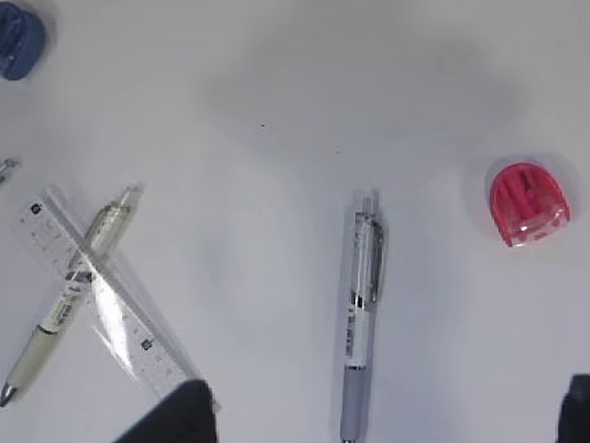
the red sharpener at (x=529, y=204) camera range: 0.35 meters
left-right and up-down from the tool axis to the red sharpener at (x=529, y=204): 0.08 meters to the right; 0.05 meters down
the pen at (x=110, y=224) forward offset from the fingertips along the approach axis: 0.27 meters
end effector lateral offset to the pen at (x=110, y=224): 0.15 meters to the left
